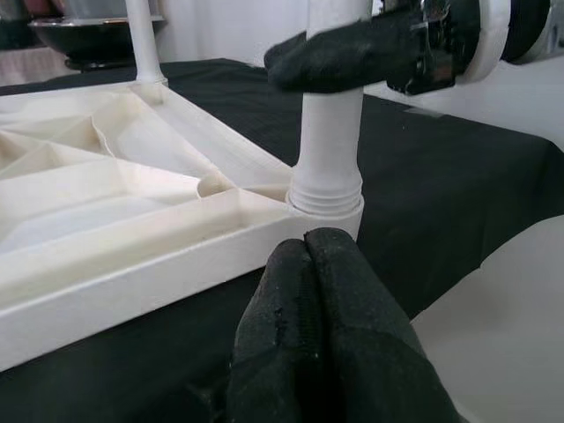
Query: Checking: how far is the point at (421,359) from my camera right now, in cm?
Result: 6.0 cm
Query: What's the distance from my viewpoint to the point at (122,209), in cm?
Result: 30.9 cm
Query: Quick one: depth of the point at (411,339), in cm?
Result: 6.2 cm
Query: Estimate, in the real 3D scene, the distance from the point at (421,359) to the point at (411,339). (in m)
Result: 0.004 m
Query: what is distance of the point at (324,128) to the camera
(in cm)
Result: 23.4 cm
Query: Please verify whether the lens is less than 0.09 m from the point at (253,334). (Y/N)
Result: Y
